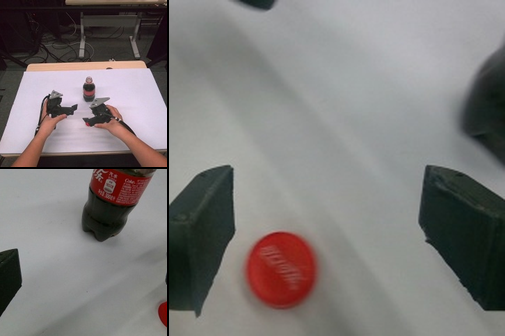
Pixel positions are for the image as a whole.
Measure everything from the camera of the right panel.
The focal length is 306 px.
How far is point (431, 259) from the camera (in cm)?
13.4
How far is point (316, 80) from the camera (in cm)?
18.7
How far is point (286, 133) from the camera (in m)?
0.168
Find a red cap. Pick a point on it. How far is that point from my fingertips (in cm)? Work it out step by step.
Where the fingertips would meet: pixel (324, 185), depth ~ 11.2 cm
Red cap: pixel (281, 269), depth ~ 12.5 cm
Forward = object depth - fingertip depth = 12.5 - 11.2 = 1.3 cm
Right of the fingertips ~ -1.6 cm
Down from the fingertips ~ 3.5 cm
Distance = sqrt(forward**2 + right**2 + down**2) = sqrt(1.3**2 + (-1.6)**2 + 3.5**2) = 4.1 cm
